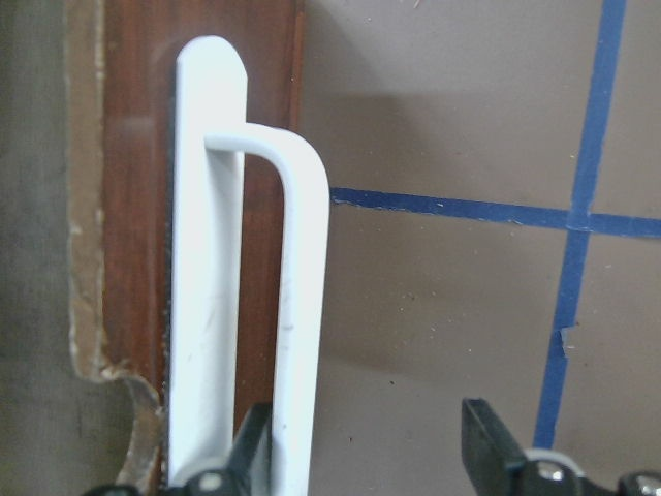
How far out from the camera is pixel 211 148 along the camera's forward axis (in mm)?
132

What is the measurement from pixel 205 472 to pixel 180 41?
109 mm

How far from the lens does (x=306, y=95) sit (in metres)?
0.287

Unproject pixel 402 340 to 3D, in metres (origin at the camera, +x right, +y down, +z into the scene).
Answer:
(0.041, 0.053, 0.281)

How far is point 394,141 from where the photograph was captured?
0.882 feet

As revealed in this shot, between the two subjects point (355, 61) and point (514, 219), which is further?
point (355, 61)

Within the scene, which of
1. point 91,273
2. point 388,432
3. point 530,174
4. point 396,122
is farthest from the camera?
point 388,432

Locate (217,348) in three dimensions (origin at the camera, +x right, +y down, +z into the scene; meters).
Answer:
(-0.035, 0.030, 0.147)

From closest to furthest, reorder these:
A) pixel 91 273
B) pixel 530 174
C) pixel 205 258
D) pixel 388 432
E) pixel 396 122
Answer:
pixel 91 273 → pixel 205 258 → pixel 530 174 → pixel 396 122 → pixel 388 432

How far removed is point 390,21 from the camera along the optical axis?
262 mm

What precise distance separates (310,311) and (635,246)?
0.181m

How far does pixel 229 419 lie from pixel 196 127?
0.307 ft

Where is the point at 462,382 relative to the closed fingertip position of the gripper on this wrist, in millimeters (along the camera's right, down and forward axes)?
(61, 17, 109)

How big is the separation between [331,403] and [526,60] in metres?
0.225

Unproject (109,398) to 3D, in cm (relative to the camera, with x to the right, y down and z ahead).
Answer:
(-7.2, 4.8, 15.6)

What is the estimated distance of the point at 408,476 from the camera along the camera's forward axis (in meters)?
0.289

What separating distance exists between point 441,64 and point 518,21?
0.136 feet

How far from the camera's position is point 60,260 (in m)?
0.154

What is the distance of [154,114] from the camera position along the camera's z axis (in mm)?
122

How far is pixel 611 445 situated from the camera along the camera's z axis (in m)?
0.242

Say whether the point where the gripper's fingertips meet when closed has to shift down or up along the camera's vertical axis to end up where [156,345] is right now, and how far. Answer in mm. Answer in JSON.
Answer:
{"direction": "up", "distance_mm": 31}

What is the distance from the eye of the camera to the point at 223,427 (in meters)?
0.155

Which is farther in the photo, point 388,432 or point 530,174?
point 388,432

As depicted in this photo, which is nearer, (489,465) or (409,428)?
(489,465)

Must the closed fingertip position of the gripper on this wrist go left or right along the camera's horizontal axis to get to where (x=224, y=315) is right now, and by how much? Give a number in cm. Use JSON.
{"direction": "left", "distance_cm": 4.5}

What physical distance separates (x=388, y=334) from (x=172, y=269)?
0.575 feet

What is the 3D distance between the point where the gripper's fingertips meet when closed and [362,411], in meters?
0.143
